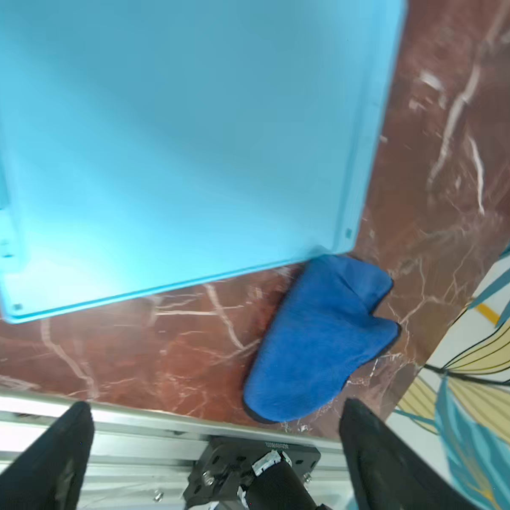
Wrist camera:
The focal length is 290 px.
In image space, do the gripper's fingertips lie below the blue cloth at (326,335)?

Yes.

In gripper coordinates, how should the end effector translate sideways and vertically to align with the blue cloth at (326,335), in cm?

Right by 10.5cm, down by 10.4cm.

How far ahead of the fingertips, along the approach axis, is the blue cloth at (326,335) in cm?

15.2cm.

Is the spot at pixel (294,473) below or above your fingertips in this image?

Below.

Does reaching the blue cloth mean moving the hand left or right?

Right.

